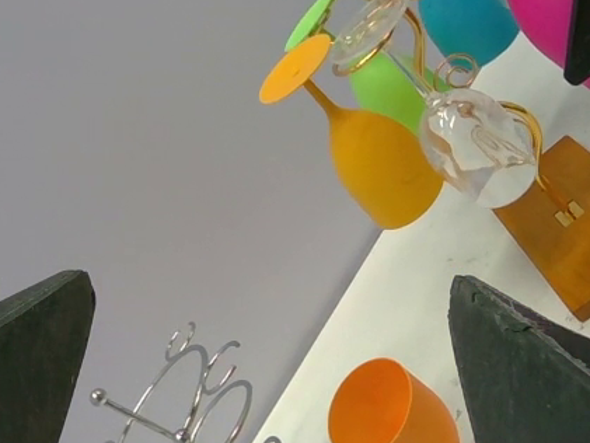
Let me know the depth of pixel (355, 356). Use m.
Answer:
0.774 m
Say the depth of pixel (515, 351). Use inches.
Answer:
4.1 in
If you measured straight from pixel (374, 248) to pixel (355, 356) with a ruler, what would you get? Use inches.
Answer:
6.9 in
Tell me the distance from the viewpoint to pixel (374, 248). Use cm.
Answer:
88.3 cm
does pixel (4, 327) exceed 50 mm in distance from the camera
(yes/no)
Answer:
Yes
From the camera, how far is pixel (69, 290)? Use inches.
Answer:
5.3 in
